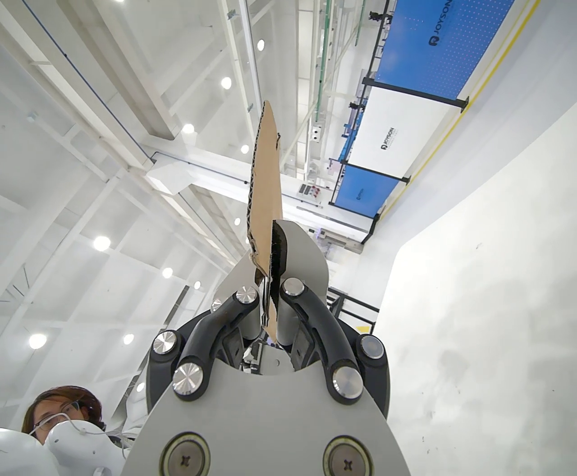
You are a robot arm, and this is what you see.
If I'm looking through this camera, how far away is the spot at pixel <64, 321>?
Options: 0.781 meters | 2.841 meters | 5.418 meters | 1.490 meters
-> 2.841 meters
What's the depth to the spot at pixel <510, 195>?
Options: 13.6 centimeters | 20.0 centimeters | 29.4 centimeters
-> 29.4 centimeters
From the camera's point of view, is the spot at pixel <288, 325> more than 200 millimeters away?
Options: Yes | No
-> No
